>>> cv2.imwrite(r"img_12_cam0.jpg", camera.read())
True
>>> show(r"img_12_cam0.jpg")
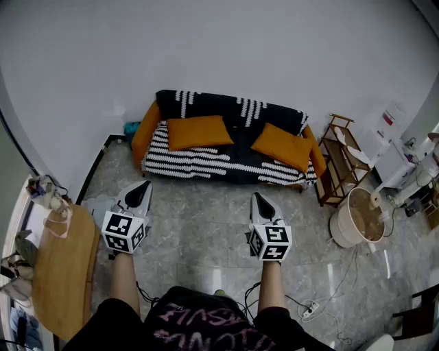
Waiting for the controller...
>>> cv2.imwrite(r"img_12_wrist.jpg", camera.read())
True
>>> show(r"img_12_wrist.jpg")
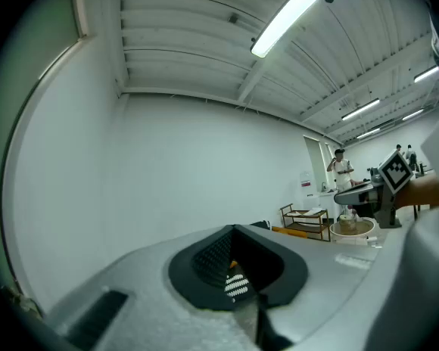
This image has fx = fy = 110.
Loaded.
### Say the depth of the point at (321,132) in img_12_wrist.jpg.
9.1 feet

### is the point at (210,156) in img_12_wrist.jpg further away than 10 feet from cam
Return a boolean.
False

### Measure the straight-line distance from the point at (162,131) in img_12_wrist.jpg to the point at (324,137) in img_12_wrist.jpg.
16.8 feet

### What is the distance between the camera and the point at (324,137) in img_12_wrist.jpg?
10.3 feet

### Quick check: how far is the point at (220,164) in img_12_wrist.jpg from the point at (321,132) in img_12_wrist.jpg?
12.2 feet

